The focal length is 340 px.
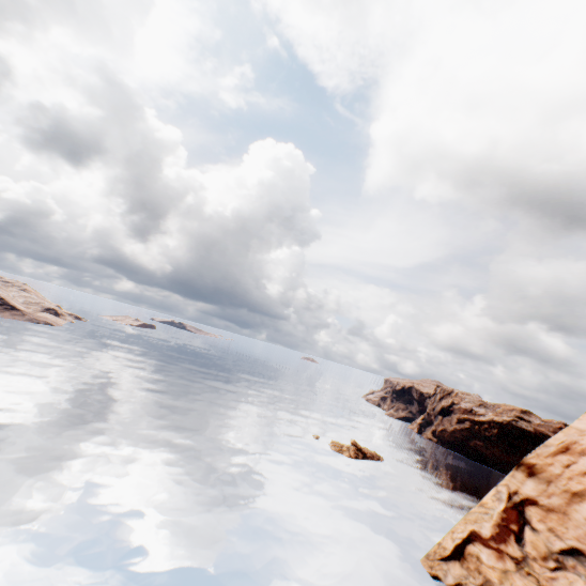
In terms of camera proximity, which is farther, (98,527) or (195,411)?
(195,411)

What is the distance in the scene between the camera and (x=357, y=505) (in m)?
42.7

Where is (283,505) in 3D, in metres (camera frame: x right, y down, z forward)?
(-0.82, 22.76, 37.80)

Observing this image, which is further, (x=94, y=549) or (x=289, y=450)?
(x=289, y=450)

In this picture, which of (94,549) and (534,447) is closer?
(94,549)

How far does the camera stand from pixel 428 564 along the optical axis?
33062mm

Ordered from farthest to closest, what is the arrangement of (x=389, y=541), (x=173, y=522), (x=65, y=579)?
(x=389, y=541), (x=173, y=522), (x=65, y=579)

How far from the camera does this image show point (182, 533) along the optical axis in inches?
1141

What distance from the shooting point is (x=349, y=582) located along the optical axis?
2824 cm

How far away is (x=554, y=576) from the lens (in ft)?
102

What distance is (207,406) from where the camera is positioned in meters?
68.6

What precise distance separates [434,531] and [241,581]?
26845 millimetres

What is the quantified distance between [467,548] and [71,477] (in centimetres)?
3720

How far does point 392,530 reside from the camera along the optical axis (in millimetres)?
38497

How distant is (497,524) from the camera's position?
112 feet

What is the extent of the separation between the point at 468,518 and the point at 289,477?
2103cm

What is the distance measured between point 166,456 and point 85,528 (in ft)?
51.7

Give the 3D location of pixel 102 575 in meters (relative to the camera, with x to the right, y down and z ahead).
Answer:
(-11.84, 17.72, 22.87)

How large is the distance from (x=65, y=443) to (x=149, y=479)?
10.7 meters

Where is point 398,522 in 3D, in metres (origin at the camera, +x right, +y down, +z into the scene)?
(12.52, 27.02, 40.97)

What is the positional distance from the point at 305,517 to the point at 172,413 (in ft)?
101

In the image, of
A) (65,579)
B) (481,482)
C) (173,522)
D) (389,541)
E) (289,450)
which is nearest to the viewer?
(65,579)

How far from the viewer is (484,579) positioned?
98.3 ft
